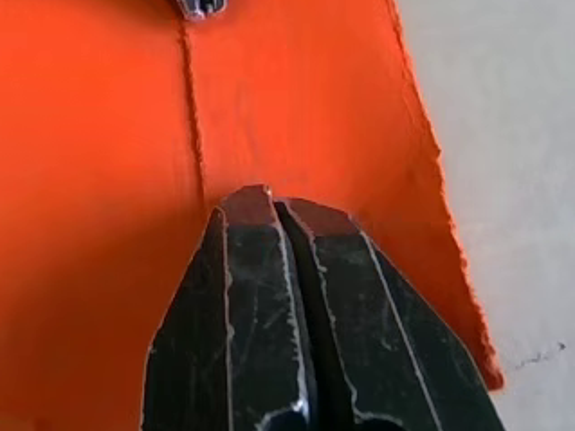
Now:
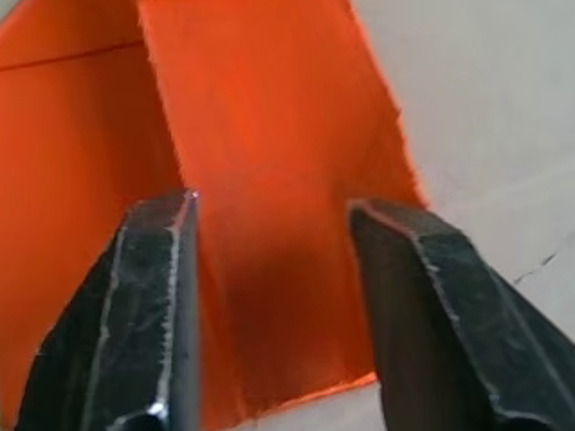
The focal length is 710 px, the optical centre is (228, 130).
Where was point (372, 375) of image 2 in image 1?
hidden
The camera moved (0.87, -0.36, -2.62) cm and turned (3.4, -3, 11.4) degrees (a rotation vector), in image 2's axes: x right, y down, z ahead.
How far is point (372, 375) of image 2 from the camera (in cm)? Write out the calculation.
Match in image 1: hidden, so can't triangulate
Depth: about 10.5 cm
